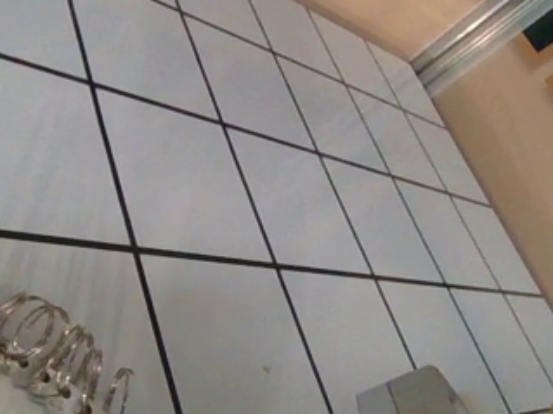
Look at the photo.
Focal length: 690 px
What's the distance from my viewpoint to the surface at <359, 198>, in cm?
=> It's 51 cm away.
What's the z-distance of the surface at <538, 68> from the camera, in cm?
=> 80 cm from the camera.
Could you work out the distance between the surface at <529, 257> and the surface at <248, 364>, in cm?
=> About 54 cm apart.
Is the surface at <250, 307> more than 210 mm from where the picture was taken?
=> yes
